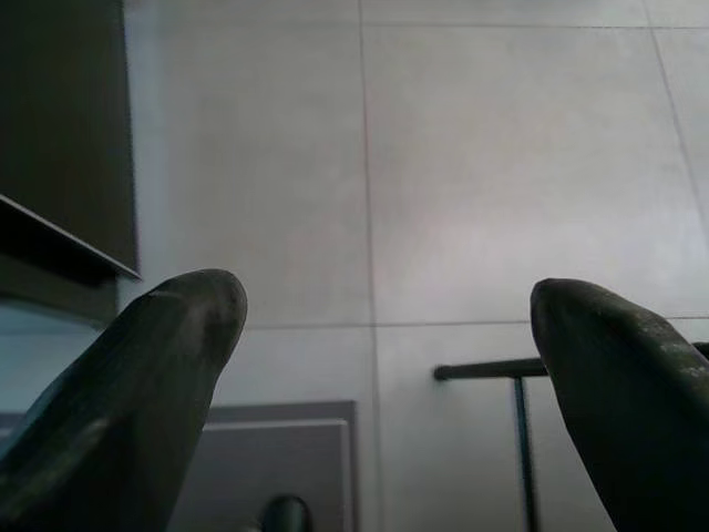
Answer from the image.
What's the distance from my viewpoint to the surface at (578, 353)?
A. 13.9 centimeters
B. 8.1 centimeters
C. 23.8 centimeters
B

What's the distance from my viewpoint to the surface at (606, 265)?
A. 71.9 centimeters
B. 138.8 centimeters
A

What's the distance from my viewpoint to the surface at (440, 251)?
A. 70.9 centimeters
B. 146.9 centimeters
A

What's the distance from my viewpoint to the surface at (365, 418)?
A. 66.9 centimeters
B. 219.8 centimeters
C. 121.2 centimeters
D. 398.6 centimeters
A

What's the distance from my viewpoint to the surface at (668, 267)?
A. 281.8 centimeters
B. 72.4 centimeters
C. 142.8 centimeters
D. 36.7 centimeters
B

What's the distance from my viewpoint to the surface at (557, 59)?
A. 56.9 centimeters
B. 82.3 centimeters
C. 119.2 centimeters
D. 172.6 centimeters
B

